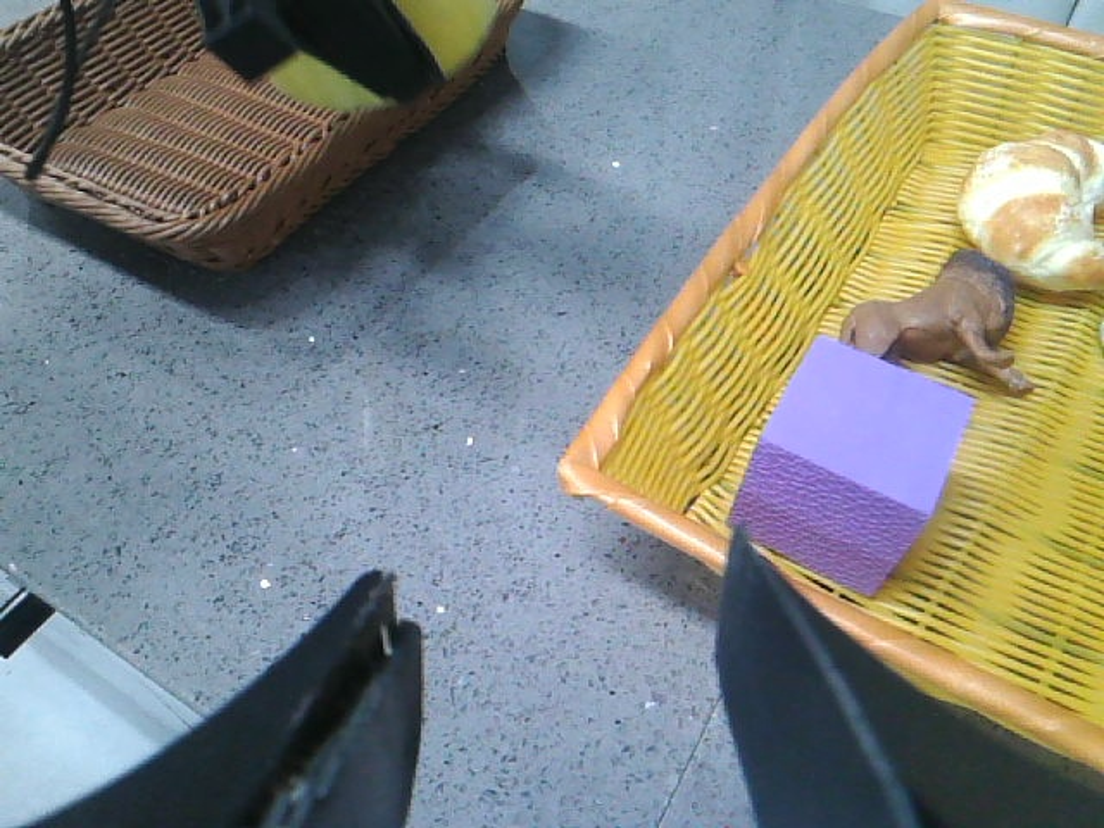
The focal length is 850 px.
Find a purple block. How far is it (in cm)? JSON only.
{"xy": [854, 456], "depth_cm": 29.0}
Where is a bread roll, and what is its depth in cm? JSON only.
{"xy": [1035, 207], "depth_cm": 40.3}
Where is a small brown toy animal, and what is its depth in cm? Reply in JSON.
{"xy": [940, 318], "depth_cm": 38.3}
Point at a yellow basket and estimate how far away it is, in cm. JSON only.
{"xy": [690, 397], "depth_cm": 34.5}
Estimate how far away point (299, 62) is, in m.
0.32
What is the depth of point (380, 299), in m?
0.45
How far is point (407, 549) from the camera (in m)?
0.36
